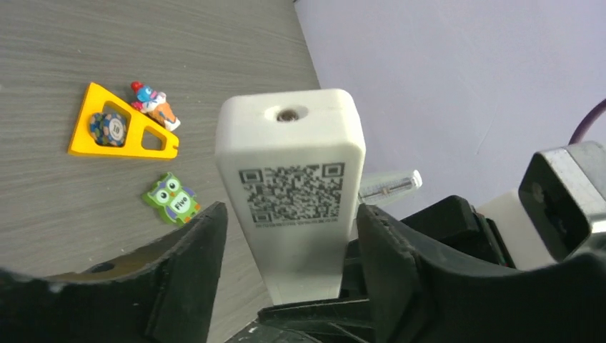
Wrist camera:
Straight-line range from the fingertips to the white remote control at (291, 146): 7.5 cm.
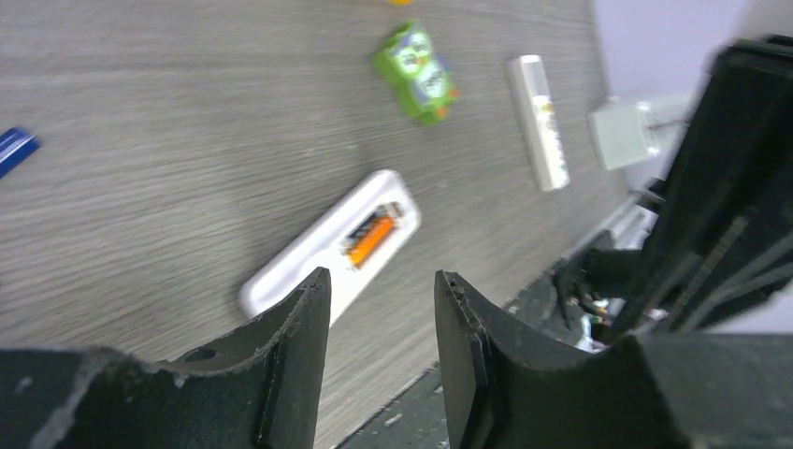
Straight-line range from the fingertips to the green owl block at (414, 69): 19.9 cm.
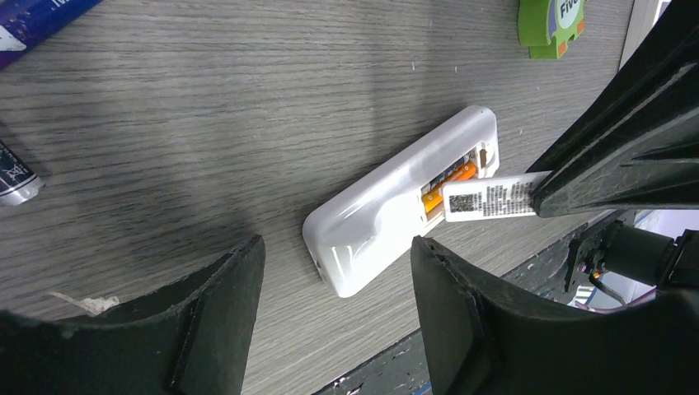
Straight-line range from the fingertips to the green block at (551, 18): 18.7 cm.
